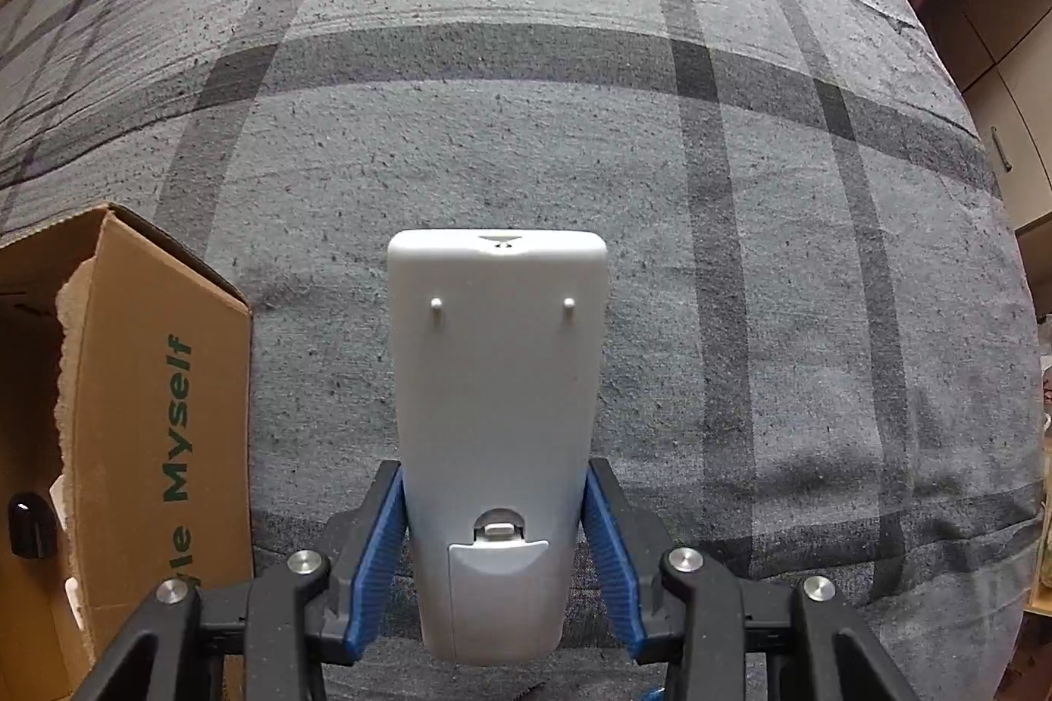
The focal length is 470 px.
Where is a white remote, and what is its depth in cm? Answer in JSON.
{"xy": [497, 433], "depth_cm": 9.9}
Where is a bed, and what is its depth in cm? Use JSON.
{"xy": [732, 167], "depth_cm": 22.3}
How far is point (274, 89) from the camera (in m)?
0.240
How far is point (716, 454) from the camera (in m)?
0.194
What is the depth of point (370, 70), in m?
0.240
